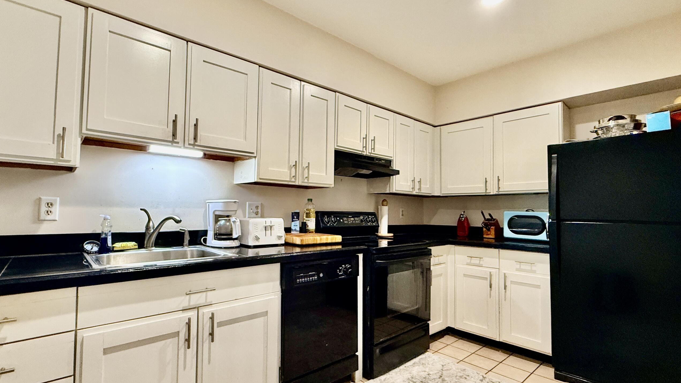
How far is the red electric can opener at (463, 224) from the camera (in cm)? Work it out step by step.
Opposite edges: (463, 211), (460, 236)
True span ≈ 27.0 cm
Apparent span = √((463 - 460)² + (236 - 211)²) = 25 px
Focal length ≈ 320 px
Depth = focal length · true span / apparent span = 320 · 27.0 / 25 = 345.6 cm
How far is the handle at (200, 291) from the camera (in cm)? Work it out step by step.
Opposite edges: (185, 293), (215, 288)
True span ≈ 14.0 cm
Apparent span = √((215 - 185)² + (293 - 288)²) = 30 px
Depth = focal length · true span / apparent span = 320 · 14.0 / 30 = 149.3 cm
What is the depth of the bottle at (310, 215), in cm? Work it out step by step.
Opposite edges: (309, 197), (309, 232)
True span ≈ 28.7 cm
Apparent span = 232 - 197 = 35 px
Depth = focal length · true span / apparent span = 320 · 28.7 / 35 = 262.4 cm
